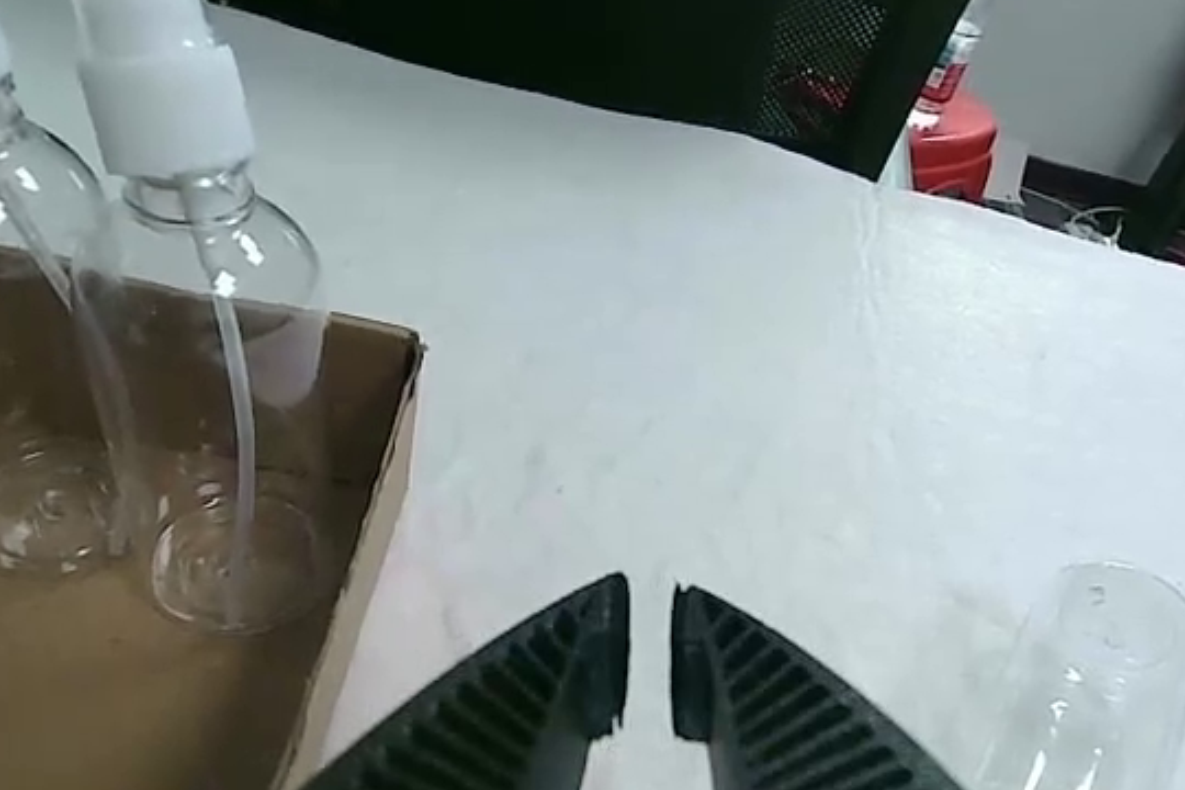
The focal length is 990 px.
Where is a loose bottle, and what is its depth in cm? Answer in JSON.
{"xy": [1082, 727], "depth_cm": 25.6}
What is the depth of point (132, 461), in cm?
19.6
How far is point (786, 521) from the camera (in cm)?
28.4
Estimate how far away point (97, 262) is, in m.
0.163
